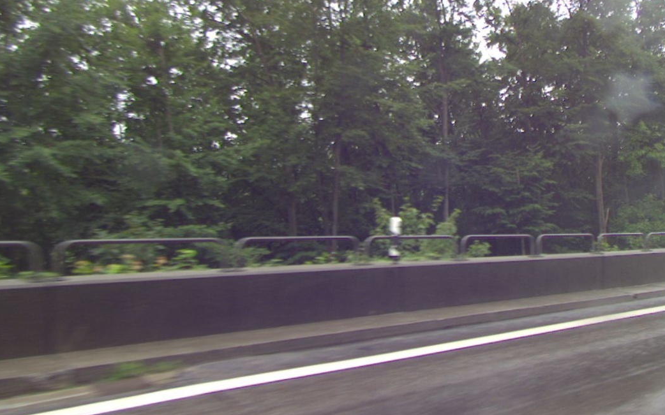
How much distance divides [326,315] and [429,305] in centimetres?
194

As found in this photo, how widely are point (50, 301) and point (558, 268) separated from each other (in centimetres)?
848

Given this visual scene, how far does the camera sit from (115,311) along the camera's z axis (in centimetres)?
706

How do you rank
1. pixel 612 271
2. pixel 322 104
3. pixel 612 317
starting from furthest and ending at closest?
pixel 322 104, pixel 612 271, pixel 612 317

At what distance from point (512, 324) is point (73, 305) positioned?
570cm

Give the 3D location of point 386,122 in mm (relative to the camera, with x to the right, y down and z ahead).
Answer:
(2095, -3107, 24203)

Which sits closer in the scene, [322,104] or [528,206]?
[322,104]

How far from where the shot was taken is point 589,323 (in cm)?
875

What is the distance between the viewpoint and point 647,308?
1021 centimetres

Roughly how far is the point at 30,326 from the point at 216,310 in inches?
75.0

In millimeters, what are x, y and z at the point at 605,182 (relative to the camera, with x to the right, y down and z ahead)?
(16392, -1482, 36328)

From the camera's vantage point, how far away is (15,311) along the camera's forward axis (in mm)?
6557

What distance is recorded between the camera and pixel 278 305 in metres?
8.13

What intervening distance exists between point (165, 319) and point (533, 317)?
543 centimetres

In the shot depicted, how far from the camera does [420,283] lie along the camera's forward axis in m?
9.52

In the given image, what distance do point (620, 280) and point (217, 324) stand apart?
8.88 meters

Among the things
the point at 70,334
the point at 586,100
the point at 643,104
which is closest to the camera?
the point at 70,334

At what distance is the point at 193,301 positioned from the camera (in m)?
7.56

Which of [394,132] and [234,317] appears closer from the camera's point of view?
[234,317]

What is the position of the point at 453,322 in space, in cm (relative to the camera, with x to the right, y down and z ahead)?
(173, 157, 885)

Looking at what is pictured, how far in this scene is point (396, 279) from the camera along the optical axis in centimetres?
928

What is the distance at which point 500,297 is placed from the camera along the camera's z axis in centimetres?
1050

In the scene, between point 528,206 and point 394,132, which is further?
point 528,206
